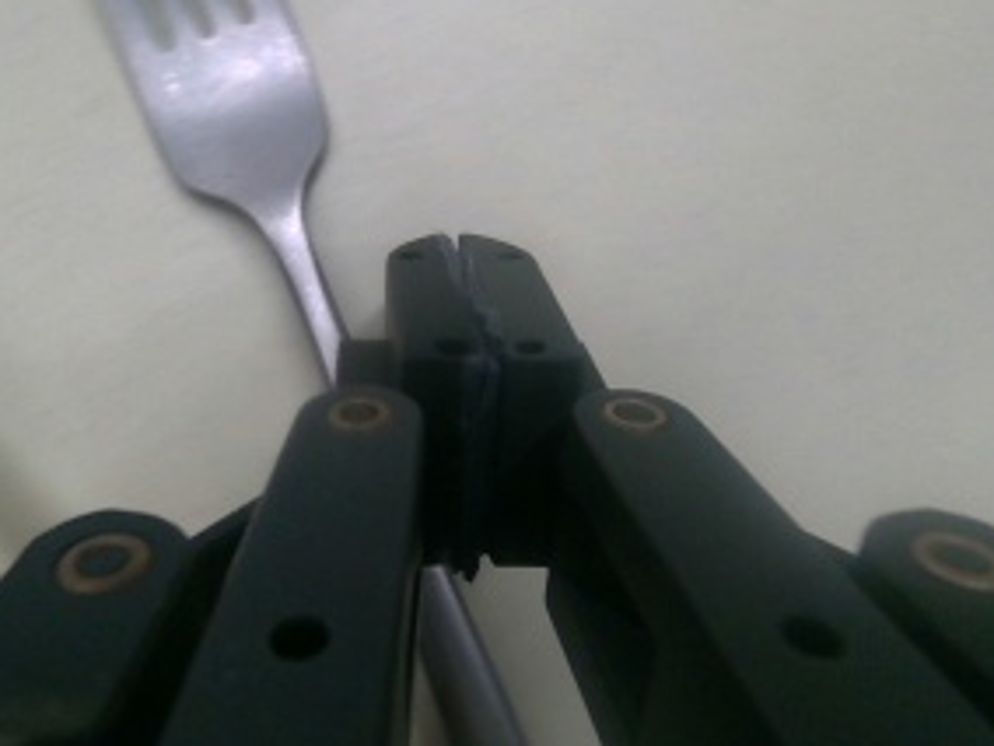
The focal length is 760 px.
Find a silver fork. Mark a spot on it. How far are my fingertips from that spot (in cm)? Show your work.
Where the fingertips would meet: at (436, 342), depth ~ 10.8 cm
Silver fork: at (232, 96), depth ~ 10.9 cm
Ahead = object depth - fingertip depth = 10.9 - 10.8 = 0.1 cm
Right of the fingertips ~ -2.9 cm
Down from the fingertips ~ -3.6 cm
Distance = sqrt(ahead**2 + right**2 + down**2) = sqrt(0.1**2 + (-2.9)**2 + (-3.6)**2) = 4.6 cm
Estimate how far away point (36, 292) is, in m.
0.106
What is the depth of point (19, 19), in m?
0.105
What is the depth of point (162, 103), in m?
0.108
